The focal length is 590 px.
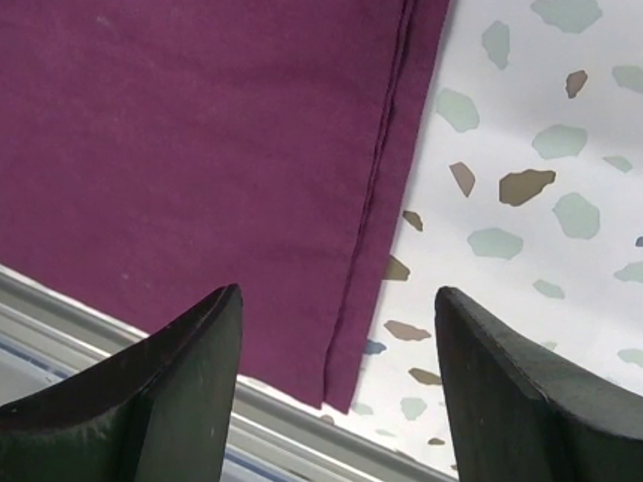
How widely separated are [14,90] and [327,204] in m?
0.150

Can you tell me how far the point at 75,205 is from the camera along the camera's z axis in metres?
0.298

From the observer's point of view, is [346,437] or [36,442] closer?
[36,442]

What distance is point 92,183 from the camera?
28.0 centimetres

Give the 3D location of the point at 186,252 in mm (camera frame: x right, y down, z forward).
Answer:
(-64, 5, 285)

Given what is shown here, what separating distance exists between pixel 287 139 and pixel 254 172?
2.5 centimetres

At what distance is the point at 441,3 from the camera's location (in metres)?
0.160

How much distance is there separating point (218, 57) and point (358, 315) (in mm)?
125

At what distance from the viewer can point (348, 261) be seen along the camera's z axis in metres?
0.242

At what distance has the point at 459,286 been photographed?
9.05 inches

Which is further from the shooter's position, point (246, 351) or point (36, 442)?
point (246, 351)

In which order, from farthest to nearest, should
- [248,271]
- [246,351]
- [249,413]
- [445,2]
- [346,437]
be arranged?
[249,413]
[346,437]
[246,351]
[248,271]
[445,2]

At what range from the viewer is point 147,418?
0.259 feet

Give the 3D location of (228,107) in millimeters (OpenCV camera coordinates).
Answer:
(-34, -49, 217)

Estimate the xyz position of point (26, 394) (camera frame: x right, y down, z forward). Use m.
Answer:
(-0.256, 0.133, 0.519)

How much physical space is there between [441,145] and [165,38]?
0.341 feet

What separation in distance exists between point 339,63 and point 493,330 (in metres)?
0.109

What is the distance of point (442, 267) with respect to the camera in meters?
0.228

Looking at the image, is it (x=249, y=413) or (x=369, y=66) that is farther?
(x=249, y=413)

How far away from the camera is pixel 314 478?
39.8 cm

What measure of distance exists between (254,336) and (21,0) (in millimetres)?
182

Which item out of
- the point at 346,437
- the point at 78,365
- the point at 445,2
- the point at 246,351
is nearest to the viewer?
the point at 445,2

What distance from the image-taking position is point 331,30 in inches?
7.05
